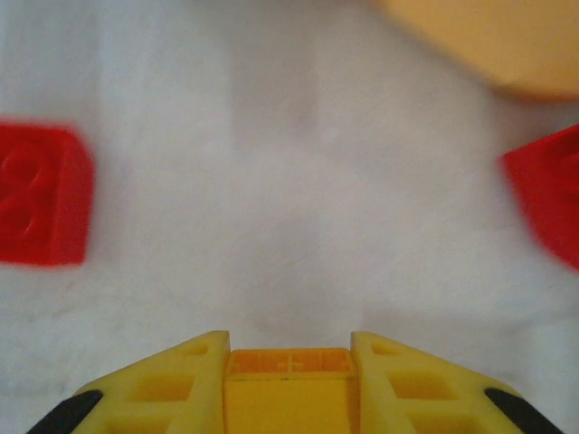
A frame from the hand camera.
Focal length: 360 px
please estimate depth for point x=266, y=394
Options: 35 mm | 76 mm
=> 76 mm
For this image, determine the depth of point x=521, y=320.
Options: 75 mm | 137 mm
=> 137 mm
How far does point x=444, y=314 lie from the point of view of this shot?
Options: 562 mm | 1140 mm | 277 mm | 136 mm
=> 136 mm
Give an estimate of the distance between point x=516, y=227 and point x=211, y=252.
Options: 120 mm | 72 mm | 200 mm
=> 120 mm
